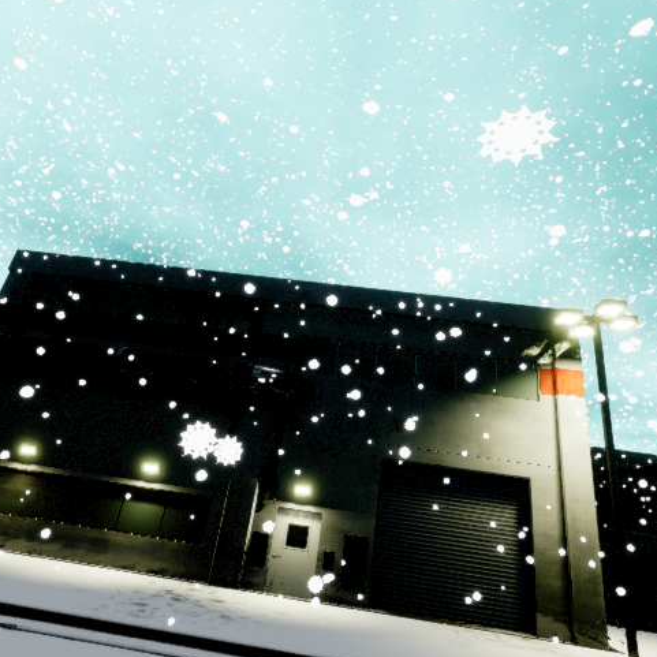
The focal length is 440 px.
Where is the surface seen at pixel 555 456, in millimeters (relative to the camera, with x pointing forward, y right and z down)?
(14938, 7786, 4443)

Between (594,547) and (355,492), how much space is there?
7.61 m

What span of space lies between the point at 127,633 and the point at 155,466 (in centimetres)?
762

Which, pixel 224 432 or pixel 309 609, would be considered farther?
pixel 224 432

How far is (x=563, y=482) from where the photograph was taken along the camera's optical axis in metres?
14.4

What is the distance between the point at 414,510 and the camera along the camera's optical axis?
14.6 metres

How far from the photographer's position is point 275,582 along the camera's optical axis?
13.6 meters

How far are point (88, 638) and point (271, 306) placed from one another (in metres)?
11.8

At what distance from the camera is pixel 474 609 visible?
43.9 feet

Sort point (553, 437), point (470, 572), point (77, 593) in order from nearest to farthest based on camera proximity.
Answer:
point (77, 593)
point (470, 572)
point (553, 437)

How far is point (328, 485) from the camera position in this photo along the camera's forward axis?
48.2 feet

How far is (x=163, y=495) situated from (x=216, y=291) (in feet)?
25.4

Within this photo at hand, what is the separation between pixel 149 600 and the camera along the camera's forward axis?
32.0 feet

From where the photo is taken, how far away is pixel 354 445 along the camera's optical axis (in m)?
15.2

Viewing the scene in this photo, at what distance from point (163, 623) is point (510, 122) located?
31.8 ft

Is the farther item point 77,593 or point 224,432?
point 224,432

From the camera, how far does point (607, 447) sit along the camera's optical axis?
1328cm

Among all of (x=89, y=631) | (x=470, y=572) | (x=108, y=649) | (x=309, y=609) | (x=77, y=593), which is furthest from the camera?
(x=470, y=572)

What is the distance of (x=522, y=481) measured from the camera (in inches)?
591

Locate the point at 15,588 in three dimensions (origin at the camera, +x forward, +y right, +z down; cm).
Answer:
(907, -656, 547)

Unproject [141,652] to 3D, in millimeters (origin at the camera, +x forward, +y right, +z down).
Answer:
(7228, -3132, 5439)

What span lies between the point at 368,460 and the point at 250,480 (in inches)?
159
